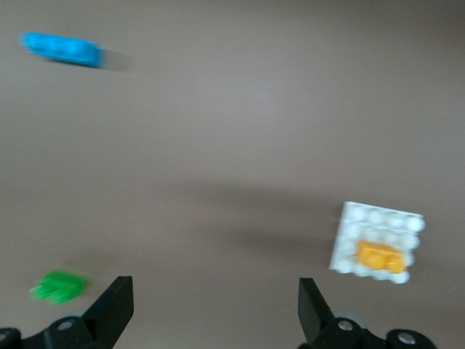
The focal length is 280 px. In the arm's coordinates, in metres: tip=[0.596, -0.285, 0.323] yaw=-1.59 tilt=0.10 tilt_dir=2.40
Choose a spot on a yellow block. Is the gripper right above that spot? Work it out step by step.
Yellow block: pixel (378, 256)
Spot straight below the gripper: (241, 181)
Error right in the picture ≈ 0.216 m
Error up in the picture ≈ -0.111 m
Picture right, in the arm's axes = (cos(yaw), sin(yaw)) = (cos(-1.59), sin(-1.59)) = (-0.019, -1.000)
Picture up, in the arm's axes = (-sin(yaw), cos(yaw)) = (1.000, -0.019)
Move = error right × picture right + error up × picture up = 0.216 × (-0.019, -1.000) + (-0.111) × (1.000, -0.019) = (-0.115, -0.214) m
New position = tip + move = (0.596, -0.285) + (-0.115, -0.214) = (0.481, -0.499) m
Length of the move = √((-0.115)² + (-0.214)²) = 0.243 m
Lined up (within 0.02 m)? 0.243 ≥ 0.02, so no
